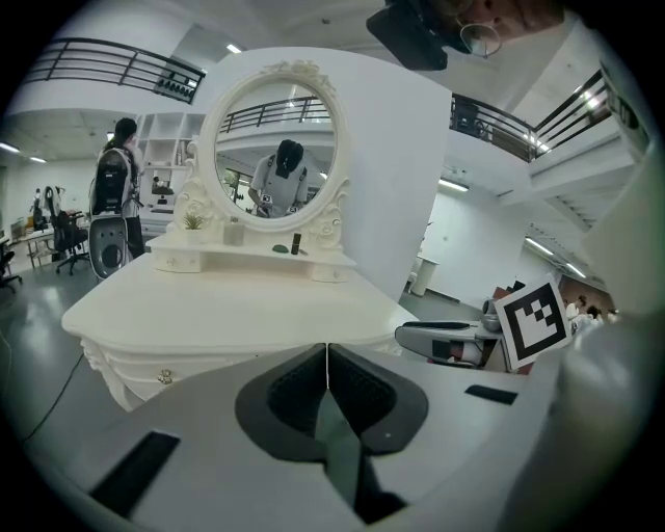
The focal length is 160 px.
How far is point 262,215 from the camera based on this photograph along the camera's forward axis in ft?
1.820

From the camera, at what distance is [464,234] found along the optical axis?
2.924 meters

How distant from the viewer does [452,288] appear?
3.187 meters

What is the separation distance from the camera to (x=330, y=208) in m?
0.620

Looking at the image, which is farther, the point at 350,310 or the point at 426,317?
the point at 426,317

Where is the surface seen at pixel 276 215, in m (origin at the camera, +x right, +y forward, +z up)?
(-0.202, 0.575, 0.195)

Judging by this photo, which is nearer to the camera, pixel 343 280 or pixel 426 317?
pixel 343 280

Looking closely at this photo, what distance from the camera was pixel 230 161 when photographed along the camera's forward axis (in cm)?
44.9

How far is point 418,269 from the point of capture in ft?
10.323

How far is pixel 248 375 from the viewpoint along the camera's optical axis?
0.062 meters

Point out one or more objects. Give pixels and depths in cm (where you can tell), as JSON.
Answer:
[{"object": "backpack", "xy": [114, 187]}, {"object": "white dressing table", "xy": [239, 308], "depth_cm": 34.5}, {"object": "oval mirror", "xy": [277, 147]}, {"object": "small metal knob", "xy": [164, 376]}]

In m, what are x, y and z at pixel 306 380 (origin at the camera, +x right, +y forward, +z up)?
(-0.014, 0.080, -0.068)

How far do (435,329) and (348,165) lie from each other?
654 millimetres

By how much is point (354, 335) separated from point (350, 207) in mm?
705

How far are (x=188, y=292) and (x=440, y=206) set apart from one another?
4.247 meters

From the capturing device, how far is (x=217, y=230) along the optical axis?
470mm

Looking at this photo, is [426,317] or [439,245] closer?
[426,317]

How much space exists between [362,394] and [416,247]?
953mm
